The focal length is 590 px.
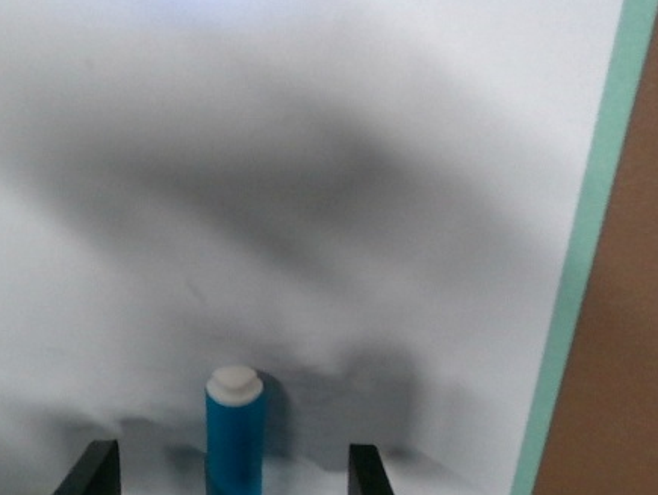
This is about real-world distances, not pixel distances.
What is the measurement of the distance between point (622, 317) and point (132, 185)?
0.136 m

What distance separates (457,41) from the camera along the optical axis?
0.142 m

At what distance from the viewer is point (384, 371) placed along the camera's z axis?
16.5cm

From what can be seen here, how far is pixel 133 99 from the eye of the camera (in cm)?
14.1

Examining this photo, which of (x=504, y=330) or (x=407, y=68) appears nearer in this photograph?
(x=407, y=68)

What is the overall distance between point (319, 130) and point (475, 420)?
0.093 metres

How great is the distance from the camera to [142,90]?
0.140 metres

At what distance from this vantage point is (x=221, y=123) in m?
0.144

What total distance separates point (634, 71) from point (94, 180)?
0.135m

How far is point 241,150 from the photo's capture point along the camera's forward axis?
14.6cm

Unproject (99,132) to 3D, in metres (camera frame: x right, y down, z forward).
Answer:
(-0.058, -0.029, 0.142)

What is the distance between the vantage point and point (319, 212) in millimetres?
151

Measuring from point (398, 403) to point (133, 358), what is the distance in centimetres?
7.6

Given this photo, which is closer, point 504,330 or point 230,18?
point 230,18

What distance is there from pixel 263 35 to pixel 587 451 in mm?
149

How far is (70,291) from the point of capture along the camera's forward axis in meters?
0.153

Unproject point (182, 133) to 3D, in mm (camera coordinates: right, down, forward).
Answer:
(-37, -28, 144)

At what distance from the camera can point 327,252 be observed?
0.154m

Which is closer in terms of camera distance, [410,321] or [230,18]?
[230,18]

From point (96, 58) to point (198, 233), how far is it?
50mm

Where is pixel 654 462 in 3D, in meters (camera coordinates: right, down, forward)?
(0.096, 0.064, 0.180)
